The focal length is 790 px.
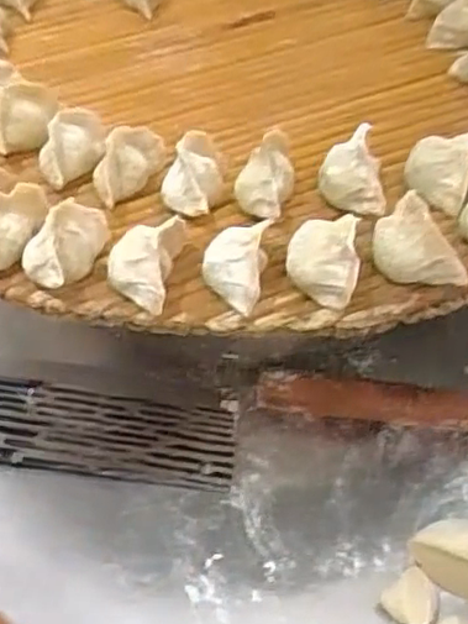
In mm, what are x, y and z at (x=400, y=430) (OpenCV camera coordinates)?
(116, 84, 558)

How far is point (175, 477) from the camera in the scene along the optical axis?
535 millimetres

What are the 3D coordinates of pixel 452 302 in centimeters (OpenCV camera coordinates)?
(11.4, -0.4, 42.7)

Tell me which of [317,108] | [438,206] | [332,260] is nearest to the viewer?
[332,260]

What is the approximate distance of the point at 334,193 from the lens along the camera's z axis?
45.6 centimetres

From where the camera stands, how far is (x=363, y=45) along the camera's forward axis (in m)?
0.591

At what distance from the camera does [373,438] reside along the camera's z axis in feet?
1.830

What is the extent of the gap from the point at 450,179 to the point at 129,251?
184 millimetres

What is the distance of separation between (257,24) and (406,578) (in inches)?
15.83

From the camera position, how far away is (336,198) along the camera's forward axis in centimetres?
45.7

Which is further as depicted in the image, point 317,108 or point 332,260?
point 317,108

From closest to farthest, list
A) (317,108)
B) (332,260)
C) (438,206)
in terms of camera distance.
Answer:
1. (332,260)
2. (438,206)
3. (317,108)

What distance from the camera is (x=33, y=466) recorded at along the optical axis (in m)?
0.535

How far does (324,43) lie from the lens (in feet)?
1.928

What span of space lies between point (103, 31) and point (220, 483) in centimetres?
34.3

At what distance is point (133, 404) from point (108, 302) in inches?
6.83

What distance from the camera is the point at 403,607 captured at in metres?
0.464

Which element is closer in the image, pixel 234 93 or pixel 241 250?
pixel 241 250

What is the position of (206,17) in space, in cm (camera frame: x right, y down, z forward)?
(-2.2, -21.6, 61.6)

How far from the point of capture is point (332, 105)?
53.4 cm

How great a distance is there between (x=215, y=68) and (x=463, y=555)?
36.1 cm

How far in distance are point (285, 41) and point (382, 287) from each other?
242 millimetres
